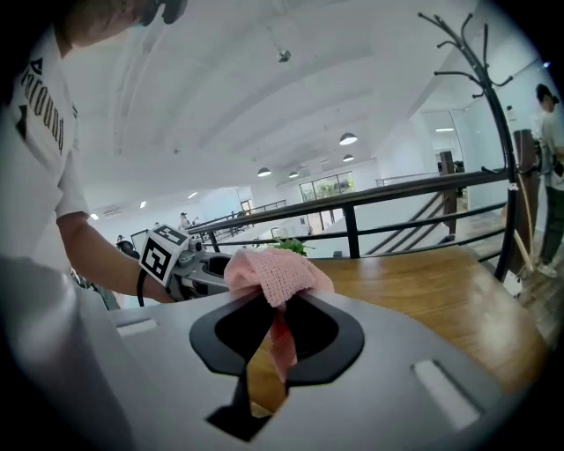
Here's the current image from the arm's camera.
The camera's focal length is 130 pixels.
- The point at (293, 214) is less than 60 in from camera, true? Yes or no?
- Yes
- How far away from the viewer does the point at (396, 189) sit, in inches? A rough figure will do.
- Around 22 in
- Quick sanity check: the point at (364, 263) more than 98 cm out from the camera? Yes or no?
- No
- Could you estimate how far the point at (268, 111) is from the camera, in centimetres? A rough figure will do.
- Around 306 cm
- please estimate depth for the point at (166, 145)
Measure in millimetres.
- Around 2832 mm
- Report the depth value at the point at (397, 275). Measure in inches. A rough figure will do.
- Around 15 in
